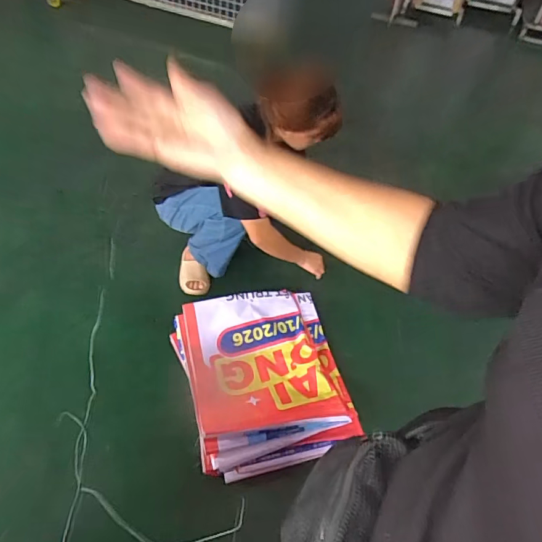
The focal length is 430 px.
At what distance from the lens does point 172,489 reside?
1.113 m

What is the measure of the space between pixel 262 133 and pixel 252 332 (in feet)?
1.997

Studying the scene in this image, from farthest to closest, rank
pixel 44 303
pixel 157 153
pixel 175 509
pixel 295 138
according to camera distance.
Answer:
pixel 44 303 → pixel 295 138 → pixel 175 509 → pixel 157 153

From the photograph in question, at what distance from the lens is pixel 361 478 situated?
1.274 ft

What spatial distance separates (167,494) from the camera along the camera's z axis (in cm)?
110.5

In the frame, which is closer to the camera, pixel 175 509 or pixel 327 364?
pixel 175 509

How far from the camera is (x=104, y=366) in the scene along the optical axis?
4.343 feet

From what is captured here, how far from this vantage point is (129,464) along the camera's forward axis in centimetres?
113.4

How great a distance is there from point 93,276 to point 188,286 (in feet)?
1.112

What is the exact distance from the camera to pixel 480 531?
9.38 inches

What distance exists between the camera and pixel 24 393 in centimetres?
124.6

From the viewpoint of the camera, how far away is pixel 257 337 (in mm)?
1365

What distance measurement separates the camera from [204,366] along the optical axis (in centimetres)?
128.6

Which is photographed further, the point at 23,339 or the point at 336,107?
the point at 23,339

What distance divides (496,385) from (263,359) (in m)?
1.126

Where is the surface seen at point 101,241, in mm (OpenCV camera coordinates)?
(-629, -109, 1615)

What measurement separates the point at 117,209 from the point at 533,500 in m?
1.913

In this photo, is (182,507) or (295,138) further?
(295,138)

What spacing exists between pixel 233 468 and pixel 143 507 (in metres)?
0.235

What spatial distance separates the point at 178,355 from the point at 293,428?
446 mm

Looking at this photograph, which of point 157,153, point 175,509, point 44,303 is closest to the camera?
point 157,153

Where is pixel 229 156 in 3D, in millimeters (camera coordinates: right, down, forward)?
(-38, -105, 400)

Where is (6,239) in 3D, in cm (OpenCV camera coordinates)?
(-103.4, -12.4, 169.7)
